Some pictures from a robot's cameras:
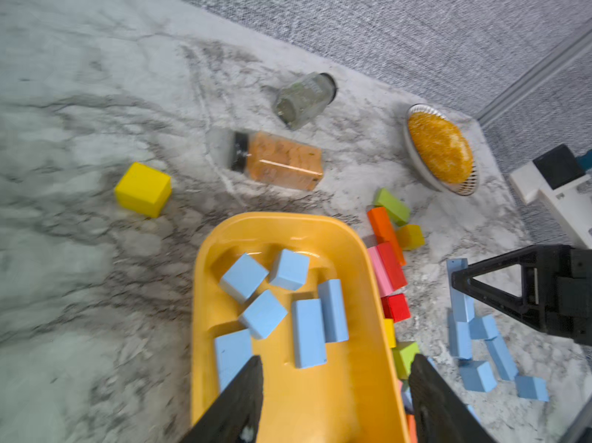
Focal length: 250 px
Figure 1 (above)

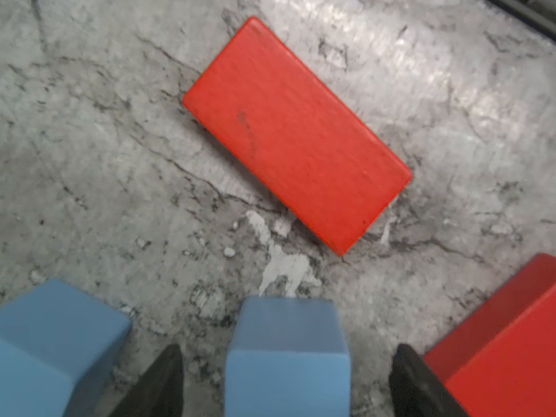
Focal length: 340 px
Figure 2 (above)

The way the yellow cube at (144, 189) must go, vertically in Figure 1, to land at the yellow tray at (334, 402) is down.
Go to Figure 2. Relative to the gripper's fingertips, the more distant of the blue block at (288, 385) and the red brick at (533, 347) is the red brick.
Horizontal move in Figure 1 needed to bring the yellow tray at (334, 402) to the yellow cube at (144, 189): left.
